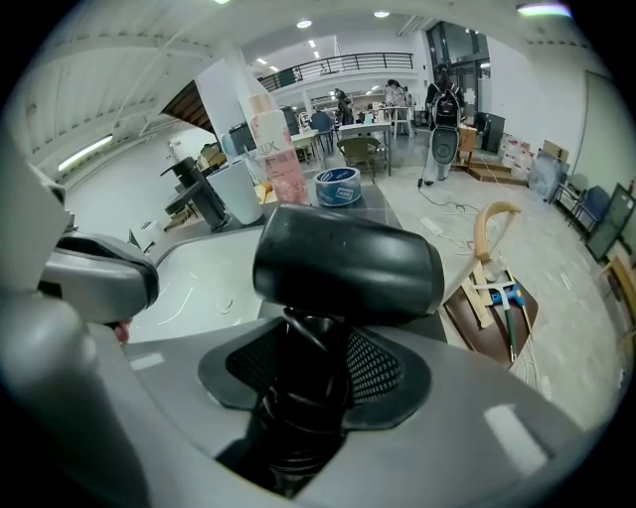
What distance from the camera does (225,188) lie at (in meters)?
0.239

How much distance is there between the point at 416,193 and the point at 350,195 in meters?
1.767

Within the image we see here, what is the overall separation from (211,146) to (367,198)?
431.4 centimetres

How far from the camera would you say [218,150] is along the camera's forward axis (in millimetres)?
2680

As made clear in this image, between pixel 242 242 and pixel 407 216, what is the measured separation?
147.7cm

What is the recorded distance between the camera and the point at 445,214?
118.9cm

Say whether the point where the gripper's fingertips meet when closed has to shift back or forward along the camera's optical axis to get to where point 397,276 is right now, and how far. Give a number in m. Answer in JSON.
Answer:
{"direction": "back", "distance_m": 0.031}

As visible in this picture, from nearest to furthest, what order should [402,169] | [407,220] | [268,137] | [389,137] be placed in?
1. [268,137]
2. [407,220]
3. [389,137]
4. [402,169]

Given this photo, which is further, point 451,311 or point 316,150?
point 316,150

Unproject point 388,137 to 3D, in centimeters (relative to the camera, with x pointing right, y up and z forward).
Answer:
(98.7, 155.3, 169.1)

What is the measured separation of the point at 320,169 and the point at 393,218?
7.537 ft

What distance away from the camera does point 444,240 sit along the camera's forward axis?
1009mm

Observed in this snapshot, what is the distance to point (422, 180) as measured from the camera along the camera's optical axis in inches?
65.46

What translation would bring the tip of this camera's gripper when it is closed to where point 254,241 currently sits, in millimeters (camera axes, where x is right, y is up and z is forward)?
(-117, 68, 181)

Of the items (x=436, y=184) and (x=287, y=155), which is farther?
(x=436, y=184)

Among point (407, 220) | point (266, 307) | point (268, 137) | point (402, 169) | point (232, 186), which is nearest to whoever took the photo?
point (266, 307)

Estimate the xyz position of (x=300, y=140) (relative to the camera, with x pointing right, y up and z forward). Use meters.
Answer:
(-0.230, 1.528, 1.837)

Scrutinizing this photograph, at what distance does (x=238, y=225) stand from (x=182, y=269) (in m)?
0.232

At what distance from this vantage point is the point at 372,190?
28.5cm

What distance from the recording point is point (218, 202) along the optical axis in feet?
1.099

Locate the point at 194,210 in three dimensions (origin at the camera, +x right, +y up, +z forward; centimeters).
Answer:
(-302.1, 93.8, 303.9)

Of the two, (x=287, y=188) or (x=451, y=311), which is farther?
(x=451, y=311)

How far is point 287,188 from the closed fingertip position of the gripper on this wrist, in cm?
22.8

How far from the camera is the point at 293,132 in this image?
210.2cm

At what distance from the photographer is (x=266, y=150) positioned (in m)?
0.217

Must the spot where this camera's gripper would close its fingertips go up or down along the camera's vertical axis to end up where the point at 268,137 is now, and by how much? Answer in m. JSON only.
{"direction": "up", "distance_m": 0.230}

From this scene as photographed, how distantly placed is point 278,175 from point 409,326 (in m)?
0.286
